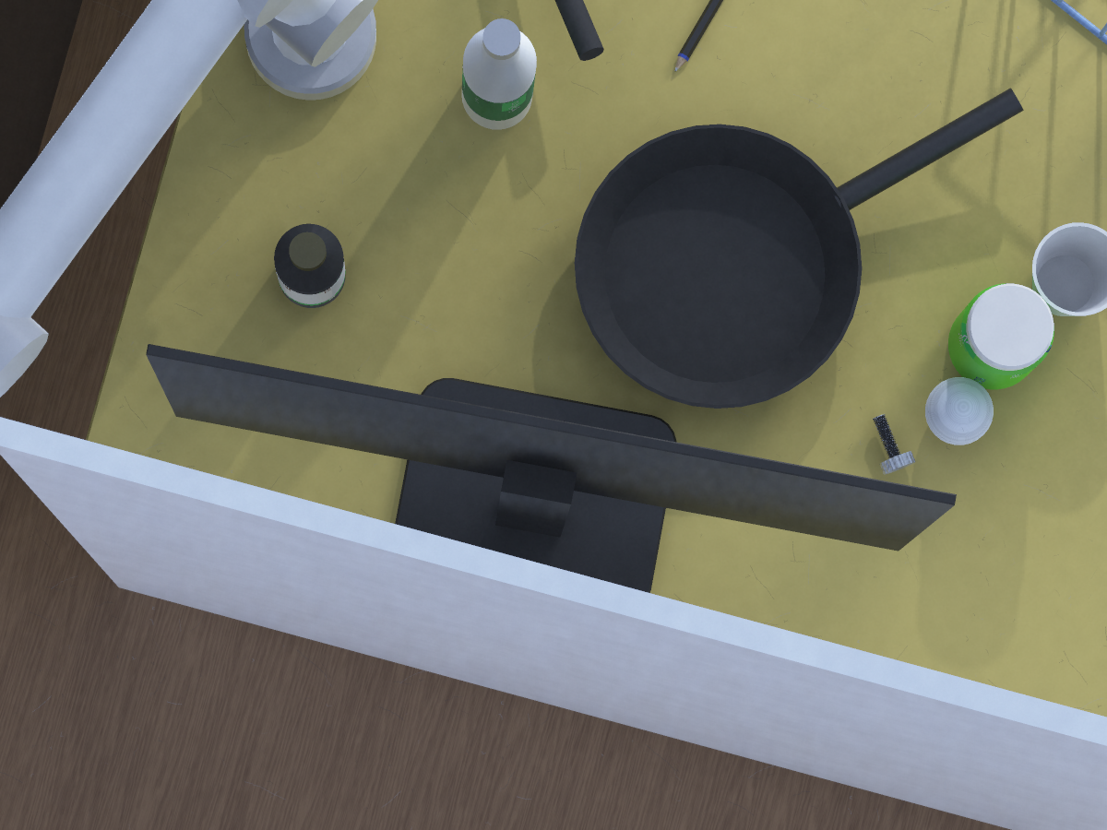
Between the ball located at (958, 410) and the bottle located at (310, 266), what's the distance? Roughly is fine.
=> Approximately 2 feet.
Using depth, how far is the cup located at (1072, 269) from the spot at pixel (160, 13)? Roughly is fine.
=> Approximately 3 feet.
Where along the depth axis is the ball located at (958, 410), counting from the camera? Roughly is fine.
=> Approximately 11 feet.
